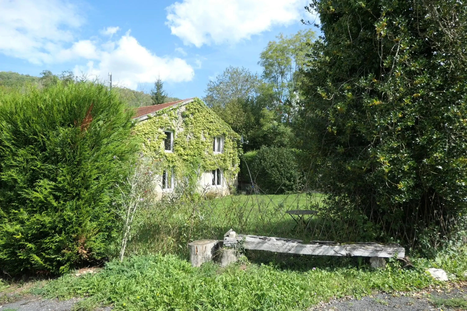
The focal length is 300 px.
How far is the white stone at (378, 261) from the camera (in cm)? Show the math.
Endpoints: (369, 261), (385, 261)
Actual span ≈ 27.5 cm
Apparent span = 385 − 369 = 16 px
Depth = focal length × actual span / apparent span = 300 × 27.5 / 16 = 515.6 cm
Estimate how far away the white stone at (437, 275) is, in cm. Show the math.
Endpoints: (427, 270), (446, 272)
Actual span ≈ 29.9 cm
Apparent span = √((446 − 427)² + (272 − 270)²) = 19 px
Depth = focal length × actual span / apparent span = 300 × 29.9 / 19 = 472.1 cm
